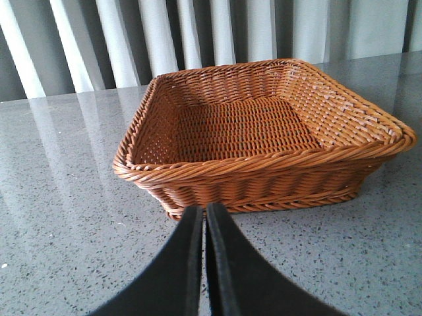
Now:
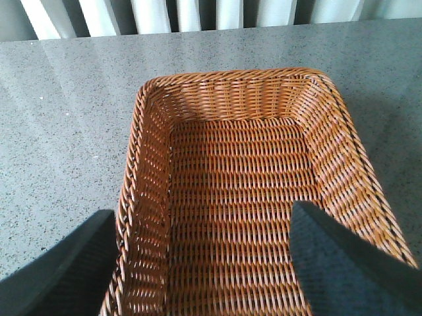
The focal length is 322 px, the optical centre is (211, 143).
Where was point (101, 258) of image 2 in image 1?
on the gripper
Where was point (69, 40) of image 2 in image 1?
[99, 91]
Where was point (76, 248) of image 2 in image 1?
on the gripper
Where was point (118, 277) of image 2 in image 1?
[131, 135]
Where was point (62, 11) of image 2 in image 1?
[97, 68]
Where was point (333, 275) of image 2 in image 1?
on the gripper
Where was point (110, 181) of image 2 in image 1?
hidden
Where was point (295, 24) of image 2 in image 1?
hidden
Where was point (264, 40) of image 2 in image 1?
hidden
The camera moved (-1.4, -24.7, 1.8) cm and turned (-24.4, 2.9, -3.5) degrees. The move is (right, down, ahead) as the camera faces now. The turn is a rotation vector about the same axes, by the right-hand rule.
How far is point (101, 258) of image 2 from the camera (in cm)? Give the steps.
Same point in image 1: it moves with the camera, so can't triangulate
Depth by eye: about 9.6 cm
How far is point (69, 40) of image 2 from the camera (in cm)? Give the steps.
Same point in image 1: (99, 91)
Lens distortion: small
Corrected for the turn = (99, 91) rotated by (24.4, -2.9, 3.5) degrees = (65, -83)
Shift in y = -83 - 40 = -123 px
Pixels from centre = -83 - 143 = -226 px
Depth = (focal length * move down - pixels from centre * move ahead) / shift = (322 * (-24.7) - (-226) * 1.8) / (-123) = (-7953.4 - (-406.8)) / (-123) = -7546.6 / (-123) = 61.4 cm
